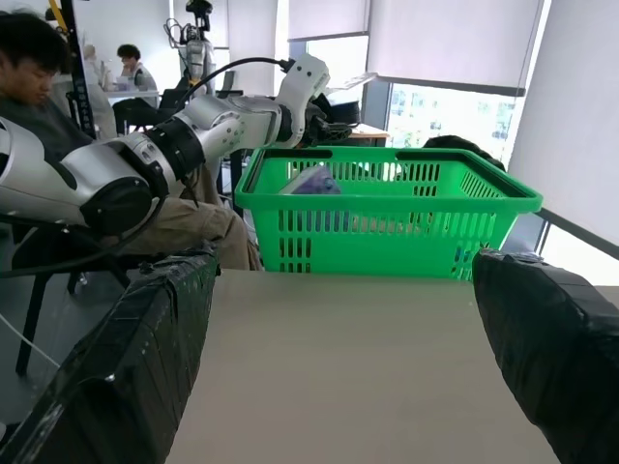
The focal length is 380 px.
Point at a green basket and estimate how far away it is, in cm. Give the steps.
Position in the image: (336, 236)
Endpoints: (241, 205), (517, 216)
Apparent size = sqrt((517 - 241)**2 + (216 - 205)**2) = 276 px
Actual size ~ 33.6 cm
Distance = focal length * actual size / apparent size = 380 * 33.6 / 276 = 46.3 cm
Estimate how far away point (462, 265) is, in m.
0.514
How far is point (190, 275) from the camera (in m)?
0.082
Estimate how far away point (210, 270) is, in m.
0.097
